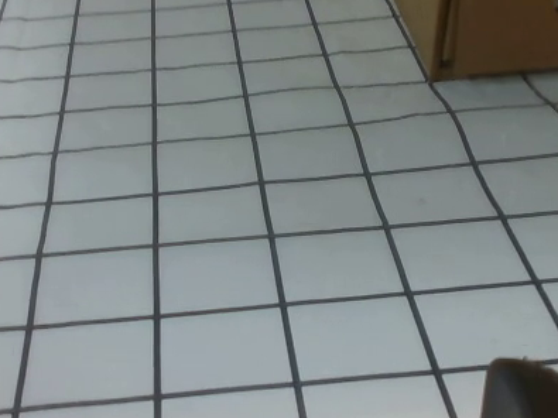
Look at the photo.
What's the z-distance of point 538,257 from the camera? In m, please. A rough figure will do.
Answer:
Roughly 0.34 m from the viewpoint.
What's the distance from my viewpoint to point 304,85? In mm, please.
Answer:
I'd say 460 mm.
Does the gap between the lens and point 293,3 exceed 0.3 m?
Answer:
yes
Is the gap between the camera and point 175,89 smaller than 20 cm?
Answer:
no
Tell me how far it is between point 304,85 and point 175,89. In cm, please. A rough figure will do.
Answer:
It comes to 7 cm.
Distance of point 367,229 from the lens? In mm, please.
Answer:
It's roughly 360 mm from the lens.
